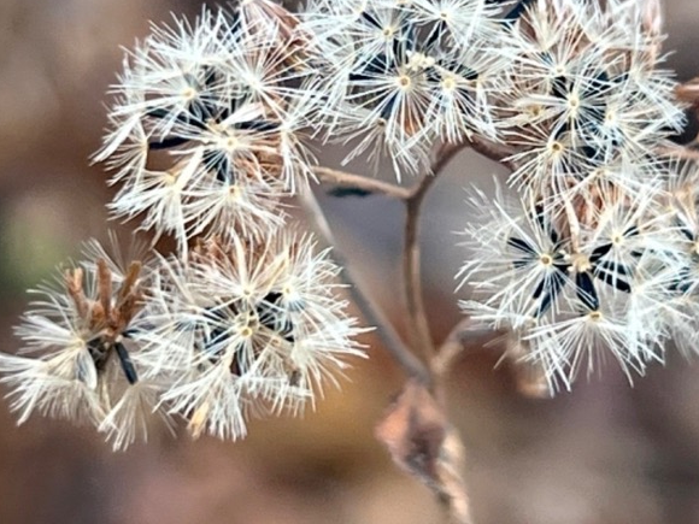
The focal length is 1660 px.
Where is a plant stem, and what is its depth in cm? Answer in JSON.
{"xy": [448, 457], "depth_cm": 10.2}
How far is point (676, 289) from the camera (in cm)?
10.2
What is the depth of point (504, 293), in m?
0.101
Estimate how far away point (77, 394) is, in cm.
10.3
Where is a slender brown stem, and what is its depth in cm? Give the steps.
Pixel: (415, 255)
Edge pixels: (426, 361), (441, 149)
Size in the image = √((441 - 426)² + (361 - 149)²) = 213 px
Real size ≈ 1.3 cm
Depth = focal length × real size / size in the image = 1660 × 1.3 / 213 = 10.1 cm
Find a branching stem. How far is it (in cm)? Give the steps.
Pixel: (364, 295)
Edge pixels: (300, 192), (423, 381)
Size in the image = √((423 - 300)² + (381 - 192)²) = 225 px
Real size ≈ 1.4 cm
Depth = focal length × real size / size in the image = 1660 × 1.4 / 225 = 10.3 cm
